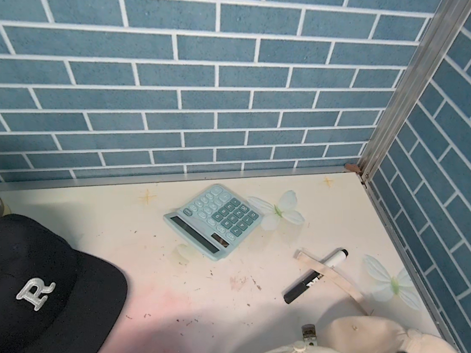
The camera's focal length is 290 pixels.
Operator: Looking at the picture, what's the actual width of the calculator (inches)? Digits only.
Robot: 4.7
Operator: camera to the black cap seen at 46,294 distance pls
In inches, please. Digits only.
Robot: 14.5
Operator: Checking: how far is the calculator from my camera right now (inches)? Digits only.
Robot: 20.5
